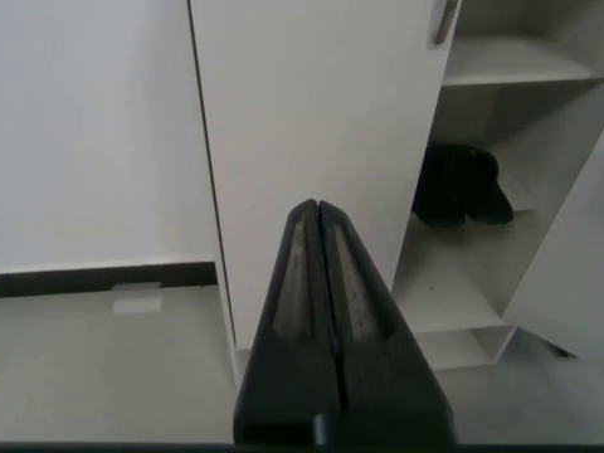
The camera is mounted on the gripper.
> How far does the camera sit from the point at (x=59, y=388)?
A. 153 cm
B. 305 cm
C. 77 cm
C. 77 cm
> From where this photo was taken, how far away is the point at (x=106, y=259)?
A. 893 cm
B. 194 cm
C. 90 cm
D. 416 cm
C. 90 cm
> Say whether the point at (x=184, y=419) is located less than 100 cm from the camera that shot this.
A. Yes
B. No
A. Yes
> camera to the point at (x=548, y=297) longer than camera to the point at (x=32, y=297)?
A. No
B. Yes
A. No
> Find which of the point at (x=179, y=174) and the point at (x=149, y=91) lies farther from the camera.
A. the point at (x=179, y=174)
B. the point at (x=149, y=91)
A. the point at (x=179, y=174)
